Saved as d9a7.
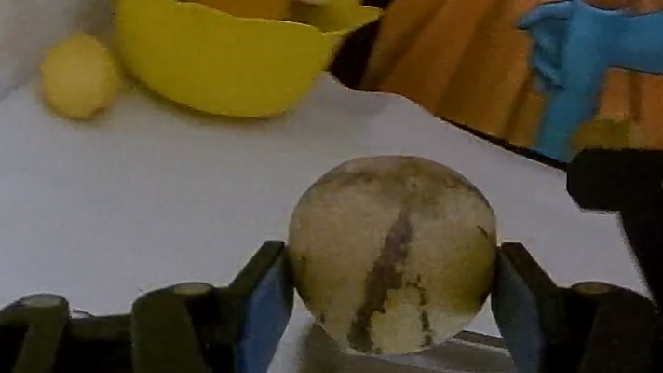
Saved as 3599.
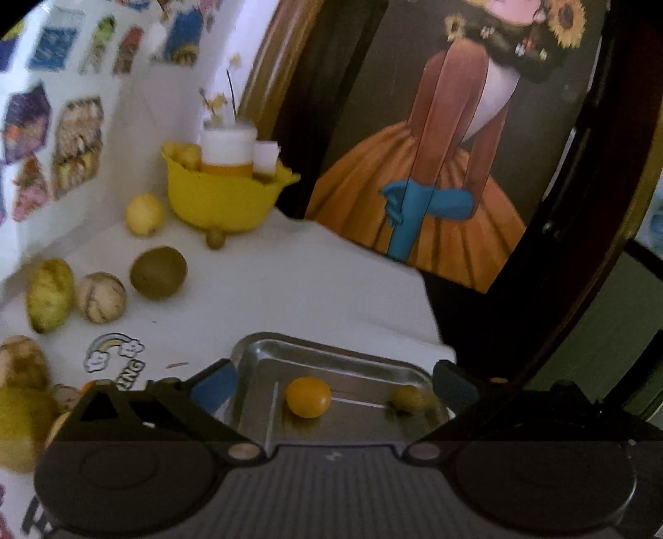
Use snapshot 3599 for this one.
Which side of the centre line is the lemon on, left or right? Left
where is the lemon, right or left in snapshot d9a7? Left
